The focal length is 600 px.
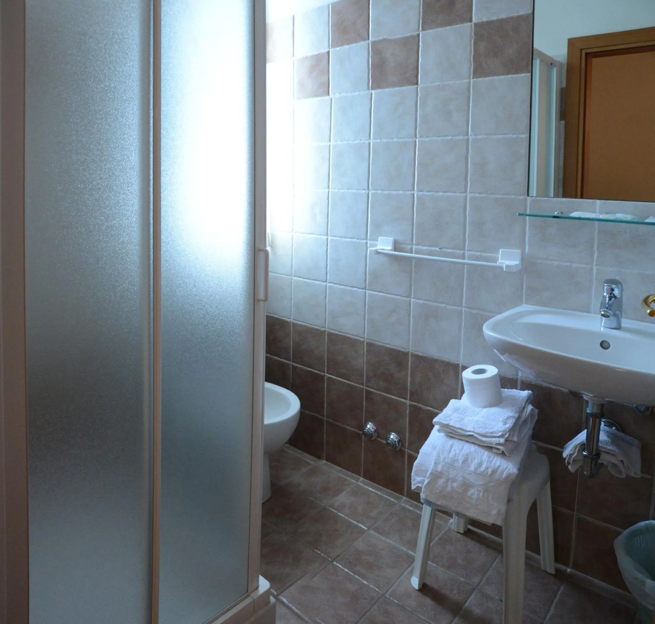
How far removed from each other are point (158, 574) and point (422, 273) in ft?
4.48

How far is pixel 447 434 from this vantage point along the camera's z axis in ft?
5.74

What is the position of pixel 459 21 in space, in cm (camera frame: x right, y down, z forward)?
(44, -96, 199)

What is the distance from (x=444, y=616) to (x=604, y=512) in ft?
1.98

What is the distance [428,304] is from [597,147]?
30.1 inches

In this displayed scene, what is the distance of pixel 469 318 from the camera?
2.11 meters

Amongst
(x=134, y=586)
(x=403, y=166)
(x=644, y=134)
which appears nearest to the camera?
(x=134, y=586)

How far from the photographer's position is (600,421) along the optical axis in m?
1.68

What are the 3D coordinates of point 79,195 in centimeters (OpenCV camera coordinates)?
(-43, -20, 104)

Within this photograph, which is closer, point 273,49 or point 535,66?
point 535,66

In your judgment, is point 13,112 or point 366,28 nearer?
point 13,112

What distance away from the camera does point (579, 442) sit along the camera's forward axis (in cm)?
176

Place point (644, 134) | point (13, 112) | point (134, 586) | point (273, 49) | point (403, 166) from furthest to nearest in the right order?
point (273, 49) > point (403, 166) > point (644, 134) > point (134, 586) > point (13, 112)

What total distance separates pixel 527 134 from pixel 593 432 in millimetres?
931

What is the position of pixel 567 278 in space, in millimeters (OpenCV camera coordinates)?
(750, -105, 1880)

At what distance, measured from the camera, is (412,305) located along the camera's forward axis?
226 centimetres

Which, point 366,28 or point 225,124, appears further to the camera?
point 366,28

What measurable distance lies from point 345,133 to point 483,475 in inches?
55.5

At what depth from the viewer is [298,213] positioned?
2.61 m

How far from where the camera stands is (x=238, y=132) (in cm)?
130

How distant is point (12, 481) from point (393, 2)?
1956mm

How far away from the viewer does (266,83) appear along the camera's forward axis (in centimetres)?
252

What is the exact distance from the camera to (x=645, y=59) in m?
1.66
